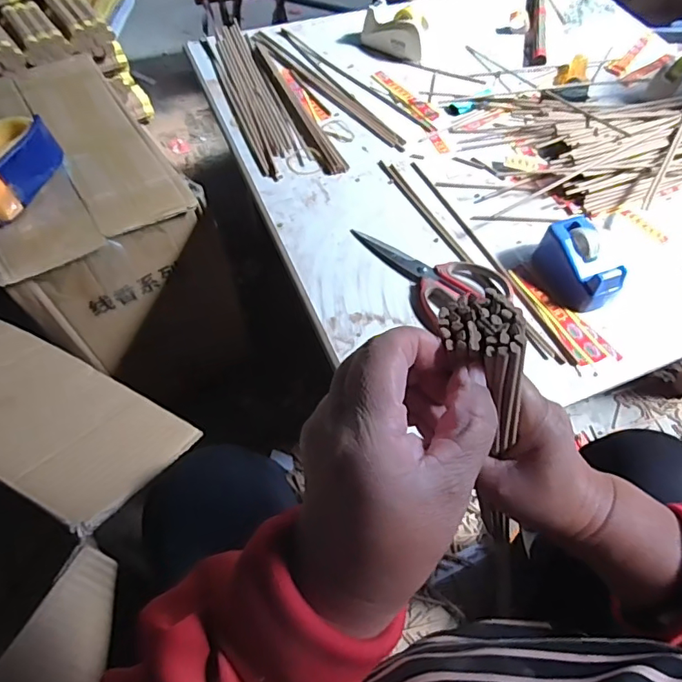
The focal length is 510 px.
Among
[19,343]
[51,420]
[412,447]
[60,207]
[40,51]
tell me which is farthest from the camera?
[40,51]

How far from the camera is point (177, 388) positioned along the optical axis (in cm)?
90.2

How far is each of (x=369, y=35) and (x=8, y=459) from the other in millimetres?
786

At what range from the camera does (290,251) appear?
60.8cm

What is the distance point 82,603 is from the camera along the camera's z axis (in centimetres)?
43.7

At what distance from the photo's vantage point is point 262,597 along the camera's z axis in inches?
7.72

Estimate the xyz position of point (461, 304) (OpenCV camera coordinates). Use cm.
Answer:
(5.0, -1.5, 21.0)

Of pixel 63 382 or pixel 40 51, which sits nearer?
pixel 63 382

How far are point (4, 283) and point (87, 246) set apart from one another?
0.102 m

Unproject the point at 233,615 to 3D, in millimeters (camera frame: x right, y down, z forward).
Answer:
(-42, 110, 205)

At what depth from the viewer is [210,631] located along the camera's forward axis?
21.1cm

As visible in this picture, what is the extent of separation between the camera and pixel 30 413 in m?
0.546

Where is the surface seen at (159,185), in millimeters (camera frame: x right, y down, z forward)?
(-248, -213, 719)

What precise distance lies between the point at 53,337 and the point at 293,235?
1.267 feet

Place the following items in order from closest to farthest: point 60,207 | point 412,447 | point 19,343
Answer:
1. point 412,447
2. point 19,343
3. point 60,207

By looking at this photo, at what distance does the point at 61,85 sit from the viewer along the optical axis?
83.2 centimetres

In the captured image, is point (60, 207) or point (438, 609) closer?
point (60, 207)

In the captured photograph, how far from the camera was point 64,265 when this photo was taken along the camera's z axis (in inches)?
26.34

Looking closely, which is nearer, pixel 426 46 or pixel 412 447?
pixel 412 447

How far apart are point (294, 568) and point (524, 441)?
0.460 feet

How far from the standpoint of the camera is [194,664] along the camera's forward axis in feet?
0.671

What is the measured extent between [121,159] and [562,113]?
63.2cm

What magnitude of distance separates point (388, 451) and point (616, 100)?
83.4 cm
